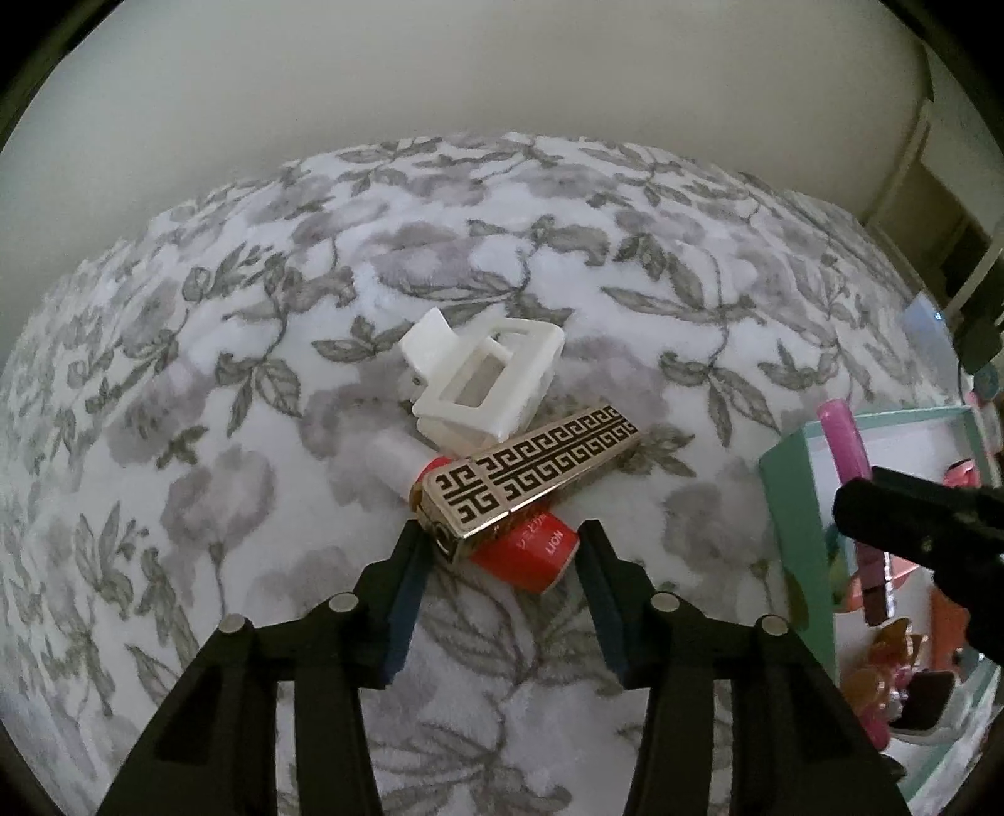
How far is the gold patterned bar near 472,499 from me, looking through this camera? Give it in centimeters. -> Around 9.5 cm.
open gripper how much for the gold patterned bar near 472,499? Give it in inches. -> Probably around 0.8 in.
